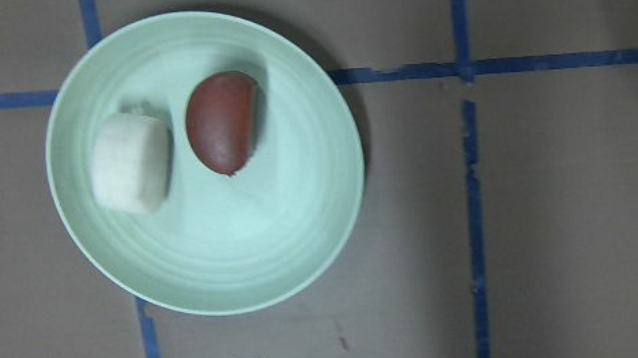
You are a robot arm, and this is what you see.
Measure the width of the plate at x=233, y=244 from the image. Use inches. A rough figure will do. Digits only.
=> 8
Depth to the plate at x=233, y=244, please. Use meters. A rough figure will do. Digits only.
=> 0.44
